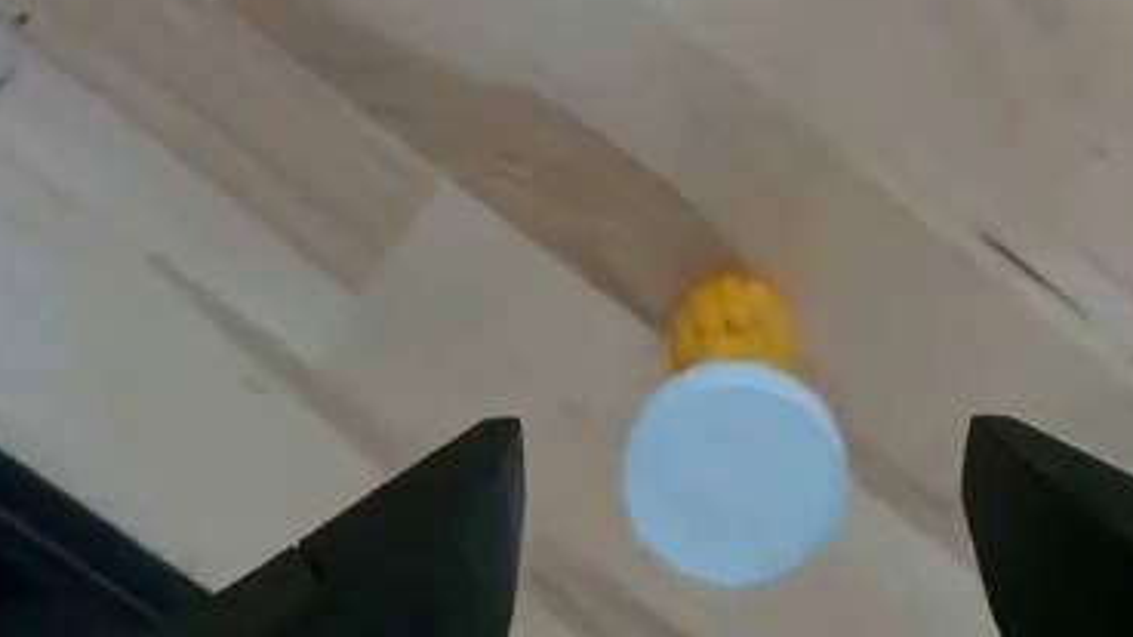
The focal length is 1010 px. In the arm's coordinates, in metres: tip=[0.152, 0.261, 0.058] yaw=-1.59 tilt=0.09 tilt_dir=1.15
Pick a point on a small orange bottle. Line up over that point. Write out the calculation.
Small orange bottle: at (737, 469)
Spot straight below the gripper: (771, 431)
Offset right in the image ~ -0.004 m
Offset up in the image ~ -0.005 m
Image right, in the arm's axes = (cos(yaw), sin(yaw)) = (cos(-1.59), sin(-1.59)) = (-0.019, -1.000)
Image up, in the arm's axes = (-sin(yaw), cos(yaw)) = (1.000, -0.019)
Move = offset right * image right + offset up * image up = -0.004 * (-0.019, -1.000) + (-0.005) * (1.000, -0.019) = (-0.005, 0.004) m
Goal = tip + move = (0.152, 0.261) + (-0.005, 0.004) = (0.147, 0.265) m
Length of the move = sqrt((-0.005)**2 + 0.004**2) = 0.006 m
Lined up before moving (within 0.02 m)? 0.006 < 0.02, so yes
